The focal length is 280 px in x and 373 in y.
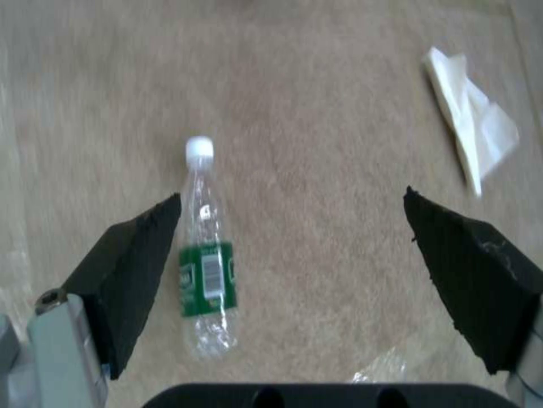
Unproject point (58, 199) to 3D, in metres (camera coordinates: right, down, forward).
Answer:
(-0.214, -0.004, 0.274)

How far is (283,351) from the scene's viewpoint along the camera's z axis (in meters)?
0.36

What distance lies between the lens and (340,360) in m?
0.40

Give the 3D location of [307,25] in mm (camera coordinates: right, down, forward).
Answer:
(60, -228, 464)

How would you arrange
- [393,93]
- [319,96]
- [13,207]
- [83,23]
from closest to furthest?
1. [13,207]
2. [83,23]
3. [319,96]
4. [393,93]

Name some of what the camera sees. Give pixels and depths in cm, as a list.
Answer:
- bottle (207, 266): 27.6 cm

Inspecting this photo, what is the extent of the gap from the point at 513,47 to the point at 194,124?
3.412ft

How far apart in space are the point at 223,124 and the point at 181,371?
0.754ft

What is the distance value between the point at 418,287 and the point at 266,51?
1.331 ft

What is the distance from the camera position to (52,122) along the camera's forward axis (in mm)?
280

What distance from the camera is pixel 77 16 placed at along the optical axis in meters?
0.30

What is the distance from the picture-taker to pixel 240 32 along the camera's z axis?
401 millimetres

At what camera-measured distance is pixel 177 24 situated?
35.8 centimetres

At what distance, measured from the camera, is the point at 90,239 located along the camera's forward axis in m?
0.28

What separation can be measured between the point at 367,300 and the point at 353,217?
102 millimetres

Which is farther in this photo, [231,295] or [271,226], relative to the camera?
[271,226]

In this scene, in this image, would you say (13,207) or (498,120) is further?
(498,120)

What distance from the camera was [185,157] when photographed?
1.111 feet
